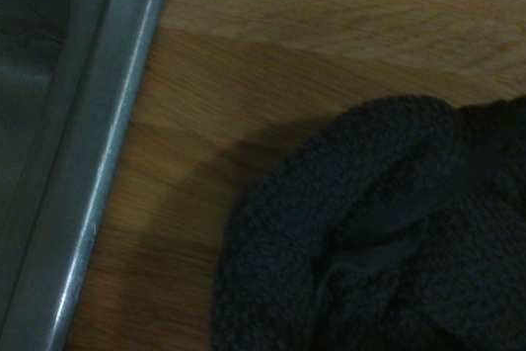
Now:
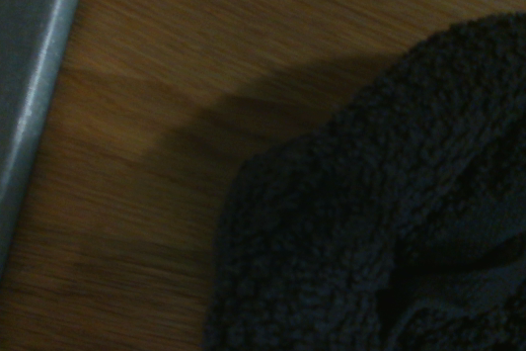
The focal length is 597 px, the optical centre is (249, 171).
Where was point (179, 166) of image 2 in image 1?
[205, 188]
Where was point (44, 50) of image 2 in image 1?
[119, 111]
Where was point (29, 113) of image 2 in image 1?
[108, 151]
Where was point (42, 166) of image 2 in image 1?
[115, 187]
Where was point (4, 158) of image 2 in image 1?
[92, 182]
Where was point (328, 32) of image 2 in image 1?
[307, 99]
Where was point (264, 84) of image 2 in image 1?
[264, 134]
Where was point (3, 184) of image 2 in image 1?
[91, 198]
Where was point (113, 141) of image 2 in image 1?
[162, 171]
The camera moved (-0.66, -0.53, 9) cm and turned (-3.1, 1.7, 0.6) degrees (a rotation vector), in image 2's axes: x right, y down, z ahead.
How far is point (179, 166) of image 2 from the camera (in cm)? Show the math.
Match in image 1: (205, 188)
Lens distortion: small
Corrected for the turn = (205, 188) rotated by (3.1, -1.7, -0.6) degrees = (187, 156)
Parallax in y = 156 - 166 = -10 px
Pixels from centre = 156 - 171 = -15 px
Depth = (focal length * move down - pixels from centre * move ahead) / parallax = (597 * (-0.53) - (-15) * 9) / (-10) = (-316.41 - (-135)) / (-10) = -181.41 / (-10) = 18.1 cm
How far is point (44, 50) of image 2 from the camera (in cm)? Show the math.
Match in image 1: (119, 111)
Lens distortion: small
Corrected for the turn = (119, 111) rotated by (3.1, -1.7, -0.6) degrees = (99, 79)
Parallax in x = 99 - 44 = 55 px
Pixels from centre = 99 - 249 = -150 px
Depth = (focal length * move right - pixels from centre * move ahead) / parallax = (597 * (-0.66) - (-150) * 9) / 55 = (-394.02 - (-1350)) / 55 = 955.98 / 55 = 17.4 cm
